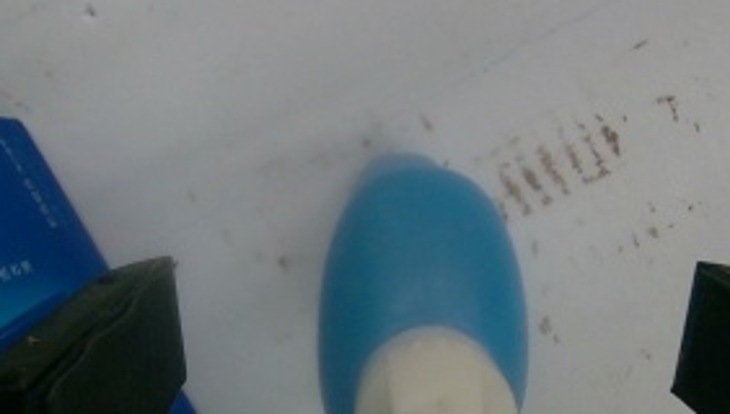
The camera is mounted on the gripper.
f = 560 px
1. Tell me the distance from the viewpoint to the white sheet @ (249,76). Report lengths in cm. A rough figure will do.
29 cm
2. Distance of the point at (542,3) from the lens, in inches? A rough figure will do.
11 in
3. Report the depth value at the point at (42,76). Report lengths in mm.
287 mm
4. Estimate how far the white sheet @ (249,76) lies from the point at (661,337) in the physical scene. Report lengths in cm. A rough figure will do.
26 cm
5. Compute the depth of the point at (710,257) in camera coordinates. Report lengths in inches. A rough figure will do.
12 in
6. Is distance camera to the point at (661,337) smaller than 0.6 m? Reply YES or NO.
YES
